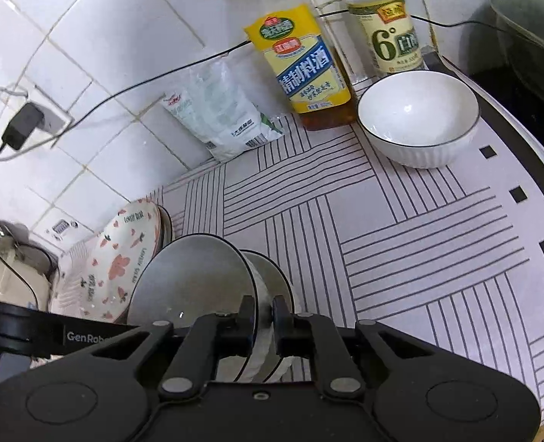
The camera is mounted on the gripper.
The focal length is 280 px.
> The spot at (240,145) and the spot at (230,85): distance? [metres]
roughly 0.088 metres
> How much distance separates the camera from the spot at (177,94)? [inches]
The camera is 13.9 inches from the spot at (177,94).
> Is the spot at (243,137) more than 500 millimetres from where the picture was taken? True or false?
false
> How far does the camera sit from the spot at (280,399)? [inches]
It's about 2.0 inches away.
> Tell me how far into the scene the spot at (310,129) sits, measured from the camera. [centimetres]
Its depth is about 37.3 centimetres.
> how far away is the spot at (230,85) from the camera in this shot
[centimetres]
34.2 centimetres, roughly.
